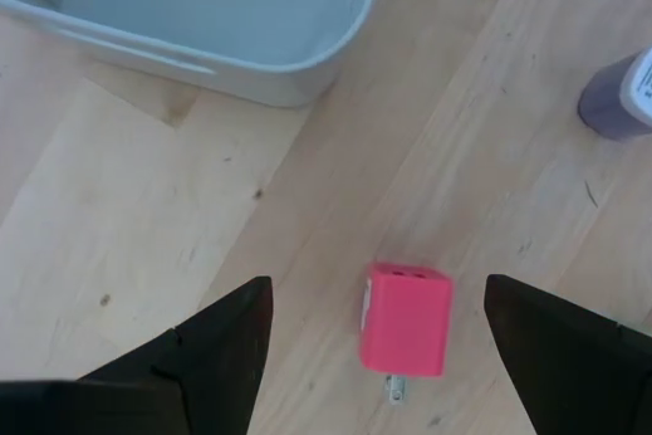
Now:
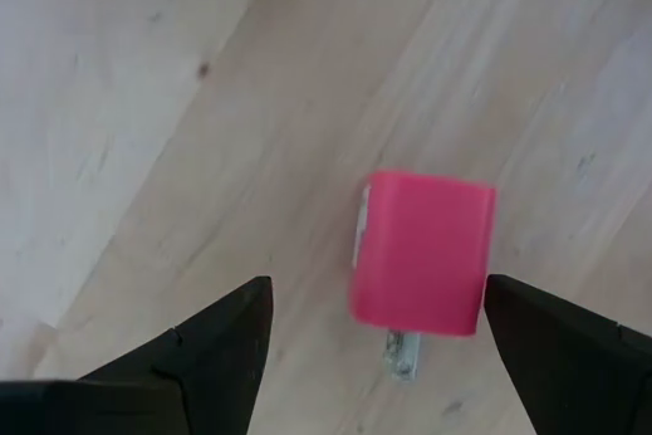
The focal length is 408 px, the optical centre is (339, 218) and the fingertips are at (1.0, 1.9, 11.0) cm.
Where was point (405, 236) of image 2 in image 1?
[393, 313]
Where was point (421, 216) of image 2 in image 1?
[403, 301]
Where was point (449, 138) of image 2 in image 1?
[427, 235]
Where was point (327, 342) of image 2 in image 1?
[343, 380]
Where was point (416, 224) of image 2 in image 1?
[401, 306]
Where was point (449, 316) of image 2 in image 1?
[424, 363]
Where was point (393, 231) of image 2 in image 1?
[386, 310]
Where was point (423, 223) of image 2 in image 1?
[405, 305]
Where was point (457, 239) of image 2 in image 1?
[428, 315]
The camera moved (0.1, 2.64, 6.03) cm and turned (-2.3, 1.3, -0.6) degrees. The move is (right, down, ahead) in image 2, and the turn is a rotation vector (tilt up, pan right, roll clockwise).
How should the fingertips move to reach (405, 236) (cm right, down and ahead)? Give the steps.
In image 1: (393, 313)
Lens distortion: small
Corrected for the turn = (393, 313) rotated by (2.3, -1.3, 0.6) degrees = (382, 296)
Disparity in y = 296 − 236 = 60 px
Pixels from centre = 296 − 218 = 78 px
Depth = (focal length × move down − pixels from centre × move ahead) / disparity = (408 × 2.64 − 78 × 6.03) / 60 = (1077.12 − 470.34) / 60 = 606.78 / 60 = 10.1 cm
Right of the camera = (x − centre x) × depth / focal length = (405 − 339) × 10.1 / 408 = 1.6 cm
Down from the camera = (y − centre y) × depth / focal length = (236 − 218) × 10.1 / 408 = 0.4 cm
Offset = (right, down, depth) − fingertips = (1.6, 0.4, 10.1) − (1.0, 1.9, 11.0) = (0.6, -1.5, -0.9) cm
If I closed now, would that point be between the fingertips? maybe
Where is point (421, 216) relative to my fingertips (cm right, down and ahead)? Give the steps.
In image 1: (403, 301)
Lens distortion: small
Corrected for the turn = (403, 301) rotated by (2.3, -1.3, 0.6) degrees = (392, 284)
Disparity in y = 284 − 216 = 68 px
Pixels from centre = 284 − 218 = 66 px
Depth = (focal length × move down − pixels from centre × move ahead) / disparity = (408 × 2.64 − 66 × 6.03) / 68 = (1077.12 − 397.98) / 68 = 679.14 / 68 = 10.0 cm
Right of the camera = (x − centre x) × depth / focal length = (421 − 339) × 10.0 / 408 = 2.0 cm
Down from the camera = (y − centre y) × depth / focal length = (216 − 218) × 10.0 / 408 = 0.0 cm
Offset = (right, down, depth) − fingertips = (2.0, 0.0, 10.0) − (1.0, 1.9, 11.0) = (1.0, -1.9, -1.0) cm
If I closed now, would that point be between the fingertips? no
